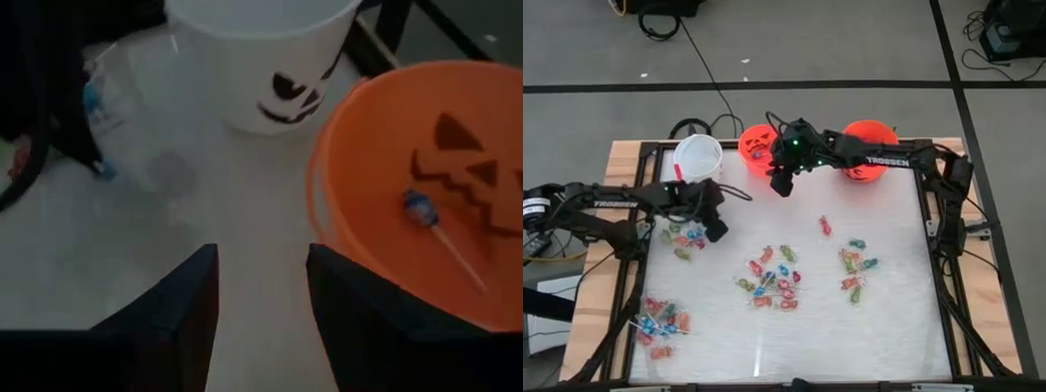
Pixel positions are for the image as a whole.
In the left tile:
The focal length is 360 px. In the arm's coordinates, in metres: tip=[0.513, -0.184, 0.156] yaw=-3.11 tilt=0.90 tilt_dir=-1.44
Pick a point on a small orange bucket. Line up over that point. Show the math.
Small orange bucket: pixel (448, 186)
Going straight down, the gripper lands at: (278, 339)
Gap right in the picture ≈ 0.130 m
Gap up in the picture ≈ 0.098 m
Picture right, in the arm's axes = (cos(yaw), sin(yaw)) = (cos(-3.11), sin(-3.11)) = (-1.000, -0.032)
Picture up, in the arm's axes = (-sin(yaw), cos(yaw)) = (0.032, -1.000)
Move = gap right * picture right + gap up * picture up = 0.130 * (-1.000, -0.032) + 0.098 * (0.032, -1.000) = (-0.127, -0.102) m
Goal = tip + move = (0.513, -0.184) + (-0.127, -0.102) = (0.386, -0.286) m
Distance to move = sqrt((-0.127)^2 + (-0.102)^2) = 0.163 m
Lined up already (within 0.02 m)? 0.163 >= 0.02, so no
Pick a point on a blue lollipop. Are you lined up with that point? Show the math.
Blue lollipop: pixel (422, 207)
Going straight down, the gripper lands at: (278, 339)
Gap right in the picture ≈ 0.111 m
Gap up in the picture ≈ 0.087 m
Picture right, in the arm's axes = (cos(yaw), sin(yaw)) = (cos(-3.11), sin(-3.11)) = (-1.000, -0.032)
Picture up, in the arm's axes = (-sin(yaw), cos(yaw)) = (0.032, -1.000)
Move = gap right * picture right + gap up * picture up = 0.111 * (-1.000, -0.032) + 0.087 * (0.032, -1.000) = (-0.108, -0.091) m
Goal = tip + move = (0.513, -0.184) + (-0.108, -0.091) = (0.405, -0.275) m
Distance to move = sqrt((-0.108)^2 + (-0.091)^2) = 0.141 m
Lined up (within 0.02 m)? 0.141 >= 0.02, so no
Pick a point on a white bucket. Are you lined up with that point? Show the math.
White bucket: pixel (262, 54)
Going straight down, the gripper lands at: (278, 339)
Gap right in the picture ≈ 0.001 m
Gap up in the picture ≈ 0.159 m
Picture right, in the arm's axes = (cos(yaw), sin(yaw)) = (cos(-3.11), sin(-3.11)) = (-1.000, -0.032)
Picture up, in the arm's axes = (-sin(yaw), cos(yaw)) = (0.032, -1.000)
Move = gap right * picture right + gap up * picture up = 0.001 * (-1.000, -0.032) + 0.159 * (0.032, -1.000) = (0.004, -0.159) m
Goal = tip + move = (0.513, -0.184) + (0.004, -0.159) = (0.517, -0.343) m
Distance to move = sqrt(0.004^2 + (-0.159)^2) = 0.159 m
Lined up (within 0.02 m)? 0.159 >= 0.02, so no
